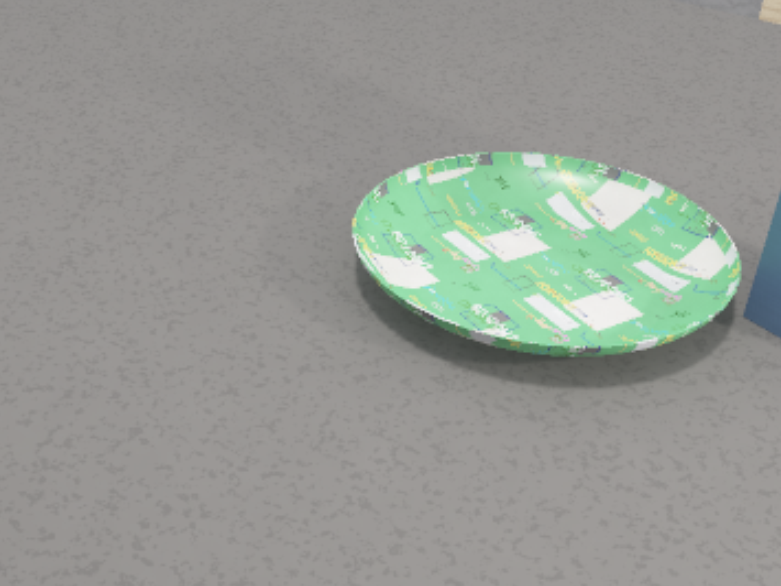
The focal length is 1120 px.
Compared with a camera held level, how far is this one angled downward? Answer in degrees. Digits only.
32
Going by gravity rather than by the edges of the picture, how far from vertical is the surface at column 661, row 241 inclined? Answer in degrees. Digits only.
64
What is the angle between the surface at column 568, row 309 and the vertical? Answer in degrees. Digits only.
90
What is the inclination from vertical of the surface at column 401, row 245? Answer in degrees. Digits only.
67
